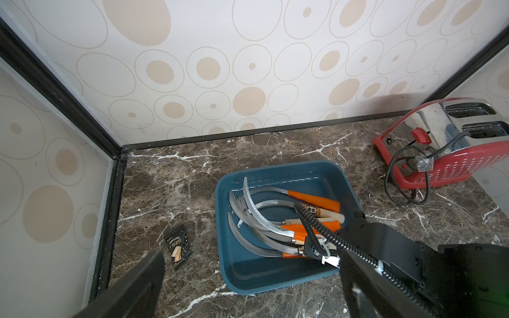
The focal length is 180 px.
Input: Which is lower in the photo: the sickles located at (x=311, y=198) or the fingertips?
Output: the fingertips
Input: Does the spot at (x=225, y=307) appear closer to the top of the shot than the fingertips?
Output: no
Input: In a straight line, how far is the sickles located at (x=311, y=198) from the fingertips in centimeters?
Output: about 44 centimetres
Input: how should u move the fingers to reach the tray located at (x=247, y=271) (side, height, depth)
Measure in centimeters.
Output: 1 centimetre left, 32 centimetres down, 19 centimetres forward
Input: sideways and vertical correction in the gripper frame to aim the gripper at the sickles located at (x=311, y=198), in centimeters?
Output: 17 centimetres right, 23 centimetres down
